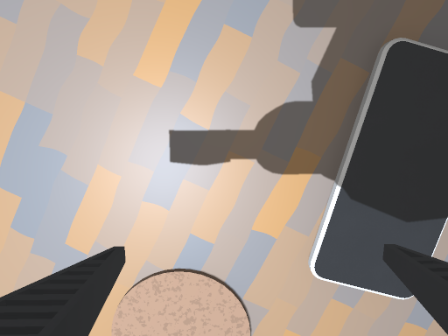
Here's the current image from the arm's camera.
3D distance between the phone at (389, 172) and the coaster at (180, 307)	6.0 inches
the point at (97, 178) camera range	7.6 inches
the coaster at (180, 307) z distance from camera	8.0 inches
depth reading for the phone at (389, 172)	7.3 inches
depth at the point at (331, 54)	7.1 inches
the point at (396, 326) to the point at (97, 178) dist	8.5 inches
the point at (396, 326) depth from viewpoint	8.3 inches
